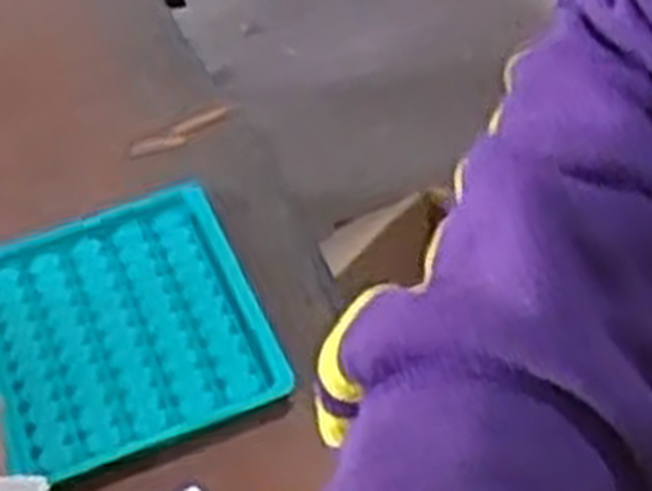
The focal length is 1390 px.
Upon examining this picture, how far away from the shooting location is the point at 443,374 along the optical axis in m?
0.30

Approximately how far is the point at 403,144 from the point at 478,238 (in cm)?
146.2

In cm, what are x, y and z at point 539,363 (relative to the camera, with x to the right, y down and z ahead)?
(4.7, 2.6, 30.0)

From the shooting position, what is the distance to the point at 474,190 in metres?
0.34

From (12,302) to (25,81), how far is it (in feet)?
0.55

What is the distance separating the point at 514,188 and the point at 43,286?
248 millimetres

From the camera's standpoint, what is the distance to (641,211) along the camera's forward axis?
32.7 centimetres

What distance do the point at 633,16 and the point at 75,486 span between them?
22.3 cm

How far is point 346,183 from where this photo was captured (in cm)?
173.0

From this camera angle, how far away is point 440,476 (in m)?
0.28

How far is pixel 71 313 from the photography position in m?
0.51

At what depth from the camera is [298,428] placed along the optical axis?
446 mm

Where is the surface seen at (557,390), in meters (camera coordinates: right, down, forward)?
(0.050, 0.031, 0.300)

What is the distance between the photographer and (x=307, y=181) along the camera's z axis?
1740mm

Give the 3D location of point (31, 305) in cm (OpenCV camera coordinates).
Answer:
(-10.5, 2.3, 52.1)

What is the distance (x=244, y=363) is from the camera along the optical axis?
1.556ft
